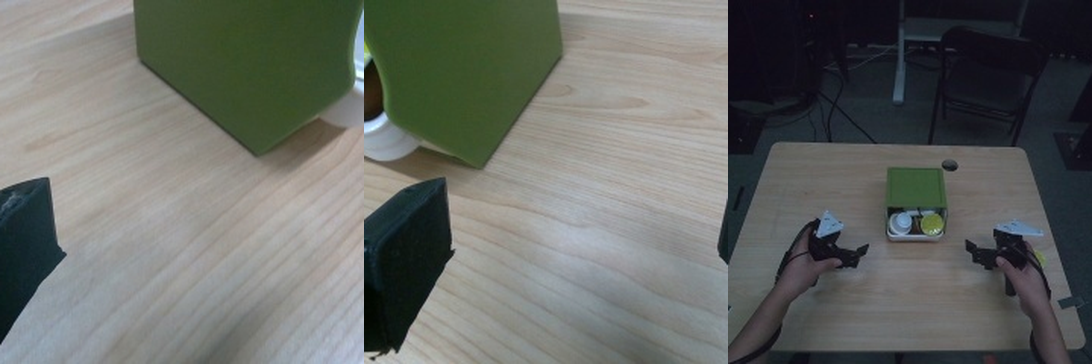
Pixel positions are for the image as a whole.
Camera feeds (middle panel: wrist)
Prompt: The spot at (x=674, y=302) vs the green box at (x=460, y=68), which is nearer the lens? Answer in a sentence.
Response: Comparing how far the spot at (x=674, y=302) and the green box at (x=460, y=68) are from the camera, the nearer is the spot at (x=674, y=302).

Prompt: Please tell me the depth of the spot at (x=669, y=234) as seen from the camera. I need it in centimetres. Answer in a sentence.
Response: In this image, the depth of the spot at (x=669, y=234) is roughly 15.0 cm.

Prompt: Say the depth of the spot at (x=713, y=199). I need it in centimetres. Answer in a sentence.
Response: By my estimate, the spot at (x=713, y=199) is 15.7 cm from the camera.

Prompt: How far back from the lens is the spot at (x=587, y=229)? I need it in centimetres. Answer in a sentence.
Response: The distance between the camera and the spot at (x=587, y=229) comes out to 15.8 cm.

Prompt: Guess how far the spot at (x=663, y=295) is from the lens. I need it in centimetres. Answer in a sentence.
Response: Along the camera's viewing axis, the spot at (x=663, y=295) is 13.4 cm out.

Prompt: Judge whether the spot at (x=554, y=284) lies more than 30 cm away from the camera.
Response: no

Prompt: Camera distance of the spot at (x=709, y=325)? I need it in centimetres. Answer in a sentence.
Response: The depth at the spot at (x=709, y=325) is 12.5 cm.

